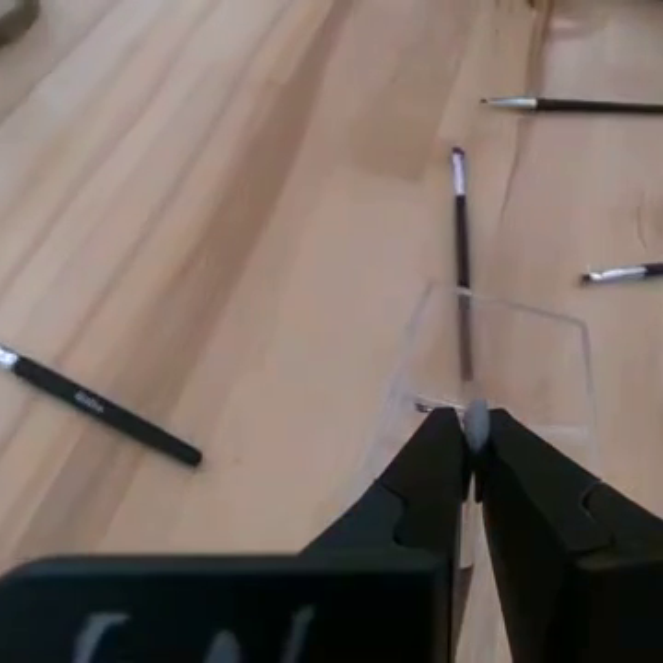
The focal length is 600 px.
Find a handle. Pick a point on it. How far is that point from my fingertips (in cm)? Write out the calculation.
Where the fingertips would meet: pixel (472, 441), depth ≈ 11.0 cm
Handle: pixel (91, 404), depth ≈ 23.0 cm
Forward = object depth − fingertip depth = 23.0 − 11.0 = 12.0 cm
Right of the fingertips ≈ -13.6 cm
Down from the fingertips ≈ 0.7 cm
Total distance = √(forward² + right² + down²) = √(12.0² + (-13.6)² + 0.7²) = 18.2 cm
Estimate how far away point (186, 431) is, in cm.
23.5
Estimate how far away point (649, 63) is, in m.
0.417
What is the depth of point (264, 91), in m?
0.338
